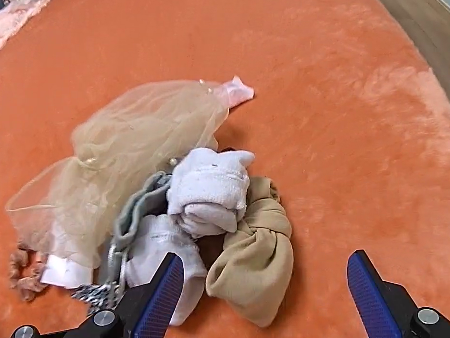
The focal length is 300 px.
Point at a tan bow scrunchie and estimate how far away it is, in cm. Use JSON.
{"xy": [251, 275], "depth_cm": 16.1}
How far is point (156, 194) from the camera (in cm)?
18.8
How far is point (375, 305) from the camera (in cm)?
8.4
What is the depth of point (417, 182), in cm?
22.4
